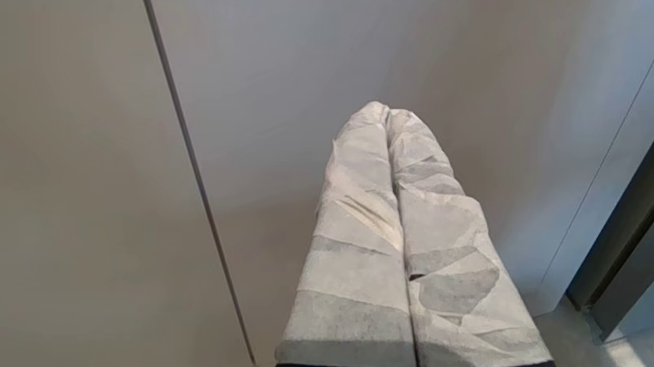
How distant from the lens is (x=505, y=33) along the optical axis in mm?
449

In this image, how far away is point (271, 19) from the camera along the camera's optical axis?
38.2cm

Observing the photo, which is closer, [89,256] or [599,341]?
[89,256]

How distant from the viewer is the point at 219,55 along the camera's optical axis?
1.290 feet

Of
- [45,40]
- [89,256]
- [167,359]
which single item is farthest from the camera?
[167,359]

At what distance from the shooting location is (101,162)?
440 millimetres

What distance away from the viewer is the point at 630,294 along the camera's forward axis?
0.81 metres

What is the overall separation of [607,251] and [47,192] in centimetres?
77.7

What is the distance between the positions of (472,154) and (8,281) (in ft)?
1.56

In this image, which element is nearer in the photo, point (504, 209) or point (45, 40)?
point (45, 40)

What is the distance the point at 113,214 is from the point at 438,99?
12.34 inches

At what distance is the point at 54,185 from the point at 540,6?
43.4 centimetres

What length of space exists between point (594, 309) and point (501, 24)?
2.186 feet

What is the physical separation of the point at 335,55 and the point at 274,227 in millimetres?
216

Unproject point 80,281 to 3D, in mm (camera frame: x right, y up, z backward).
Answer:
(-249, -98, -547)

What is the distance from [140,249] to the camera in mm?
535

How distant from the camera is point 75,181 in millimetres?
448

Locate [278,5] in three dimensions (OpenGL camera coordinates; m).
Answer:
(-0.035, 0.128, -0.374)

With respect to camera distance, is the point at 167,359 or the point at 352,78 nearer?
the point at 352,78

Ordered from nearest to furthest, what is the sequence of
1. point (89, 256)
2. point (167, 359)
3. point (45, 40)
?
point (45, 40) → point (89, 256) → point (167, 359)

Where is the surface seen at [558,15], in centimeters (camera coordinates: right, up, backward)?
(20.4, 14.8, -45.2)

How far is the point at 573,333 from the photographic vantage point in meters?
0.93

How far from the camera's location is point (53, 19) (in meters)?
0.34
